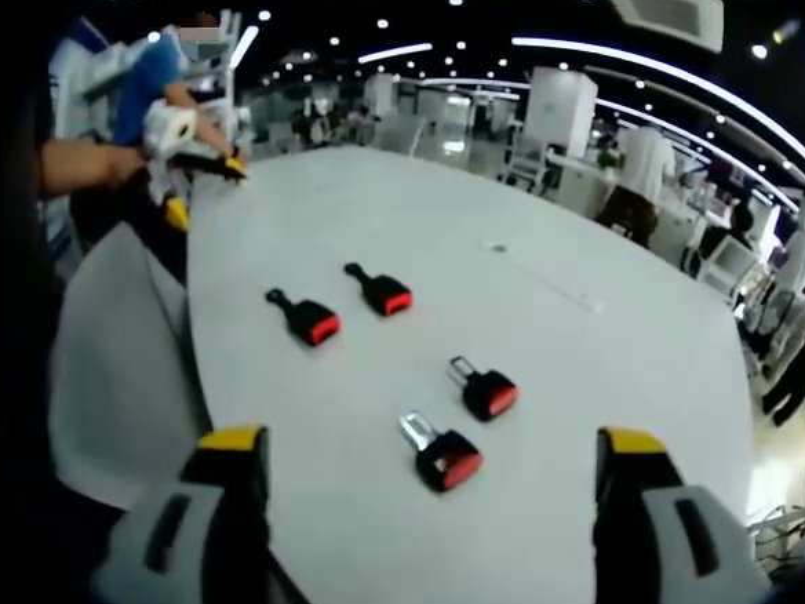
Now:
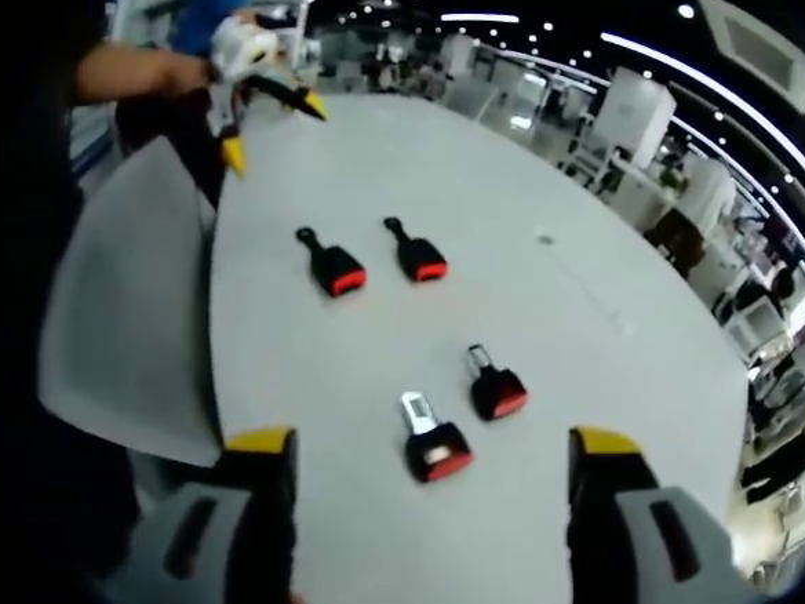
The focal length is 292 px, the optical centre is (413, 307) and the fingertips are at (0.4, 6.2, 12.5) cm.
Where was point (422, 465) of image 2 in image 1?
[436, 475]
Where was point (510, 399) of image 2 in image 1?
[502, 396]
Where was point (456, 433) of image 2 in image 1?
[460, 439]
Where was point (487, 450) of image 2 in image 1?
[492, 448]
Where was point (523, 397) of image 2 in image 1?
[514, 392]
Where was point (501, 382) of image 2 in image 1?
[489, 384]
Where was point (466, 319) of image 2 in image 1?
[441, 336]
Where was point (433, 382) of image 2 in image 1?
[425, 398]
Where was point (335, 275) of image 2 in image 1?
[311, 325]
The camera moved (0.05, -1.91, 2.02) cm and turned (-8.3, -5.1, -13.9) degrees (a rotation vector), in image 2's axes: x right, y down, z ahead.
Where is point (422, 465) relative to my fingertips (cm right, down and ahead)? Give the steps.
Match in image 1: (436, 475)
Lens distortion: too large to triangulate
Depth by eye ≈ 22.5 cm
Right of the camera ≈ 0.7 cm
Down from the camera ≈ 13.6 cm
Offset = (right, down, depth) - fingertips = (0.7, 13.6, 22.5) - (0.4, 6.2, 12.5) = (0.3, 7.4, 10.0) cm
Between the fingers? no
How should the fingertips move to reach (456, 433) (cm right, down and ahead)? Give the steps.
Match in image 1: (460, 439)
Lens distortion: small
Without the rotation = (460, 439) rotated by (8.3, 5.1, 13.9) degrees = (457, 403)
Parallax in y = 403 - 433 = -30 px
Pixels from centre = 403 - 307 = 96 px
Depth = (focal length * move down - pixels from centre * move ahead) / parallax = (292 * (-1.91) - 96 * 2.02) / (-30) = (-557.72 - 193.92) / (-30) = -751.64 / (-30) = 25.1 cm
Right of the camera ≈ 4.0 cm
Down from the camera ≈ 11.7 cm
Offset = (right, down, depth) - fingertips = (4.0, 11.7, 25.1) - (0.4, 6.2, 12.5) = (3.6, 5.5, 12.6) cm
Between the fingers? no
